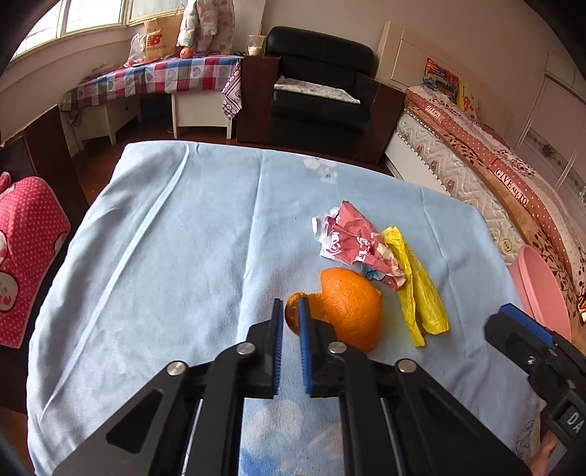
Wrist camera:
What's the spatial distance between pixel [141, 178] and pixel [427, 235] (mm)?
318 millimetres
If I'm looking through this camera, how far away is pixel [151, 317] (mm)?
123 millimetres
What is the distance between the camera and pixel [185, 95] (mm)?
968 millimetres
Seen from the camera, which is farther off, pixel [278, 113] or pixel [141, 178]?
Pixel [278, 113]
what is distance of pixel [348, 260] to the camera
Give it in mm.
160 millimetres
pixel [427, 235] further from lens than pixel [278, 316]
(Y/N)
Y
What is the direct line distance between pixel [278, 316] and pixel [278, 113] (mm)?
1206 millimetres
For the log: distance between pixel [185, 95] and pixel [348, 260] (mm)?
1368 millimetres
